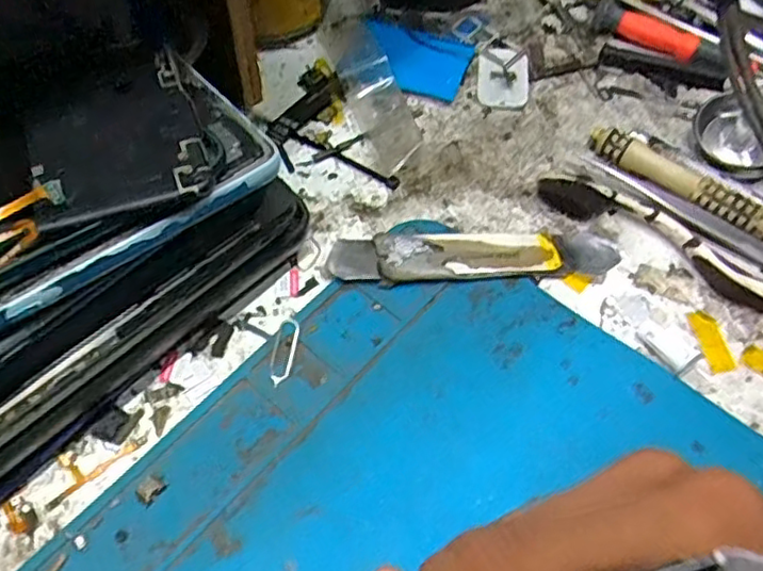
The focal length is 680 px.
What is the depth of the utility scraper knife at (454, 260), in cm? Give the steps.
Edge pixels: (326, 259), (619, 257)
Actual size across the line of sight ≈ 11.7 cm
Size in the image = √((619 - 326)² + (259 - 257)²) = 293 px
Distance from the camera = focal length · actual size / size in the image = 680 · 11.7 / 293 = 27.2 cm
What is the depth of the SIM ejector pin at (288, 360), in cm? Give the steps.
Edge pixels: (291, 318), (275, 387)
Actual size across the line of sight ≈ 2.6 cm
Size in the image = √((291 - 275)² + (387 - 318)²) = 71 px
Distance from the camera = focal length · actual size / size in the image = 680 · 2.6 / 71 = 24.9 cm
